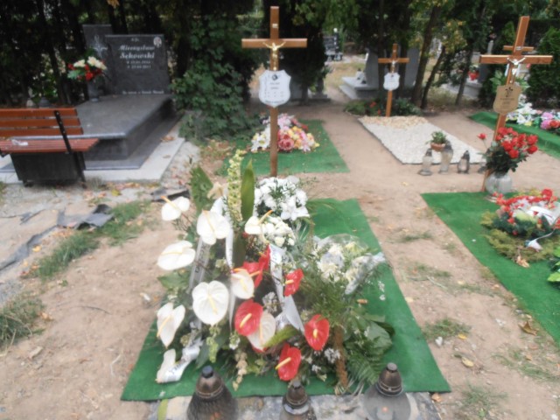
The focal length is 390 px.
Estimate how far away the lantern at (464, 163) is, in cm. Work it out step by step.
Endpoints: (466, 149), (465, 173)
Real span ≈ 23.8 cm
Span in pixels = sqrt((466 - 465)^2 + (173 - 149)^2) = 24 px
Distance from the camera = focal length * real span / span in pixels = 390 * 23.8 / 24 = 386.8 cm
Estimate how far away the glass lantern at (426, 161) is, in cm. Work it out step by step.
Endpoints: (431, 148), (423, 175)
Real span ≈ 32.4 cm
Span in pixels = sqrt((431 - 423)^2 + (175 - 148)^2) = 28 px
Distance from the camera = focal length * real span / span in pixels = 390 * 32.4 / 28 = 451.3 cm
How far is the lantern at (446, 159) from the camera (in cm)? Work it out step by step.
Endpoints: (448, 142), (444, 172)
Real span ≈ 30.7 cm
Span in pixels = sqrt((448 - 444)^2 + (172 - 142)^2) = 30 px
Distance from the camera = focal length * real span / span in pixels = 390 * 30.7 / 30 = 399.1 cm
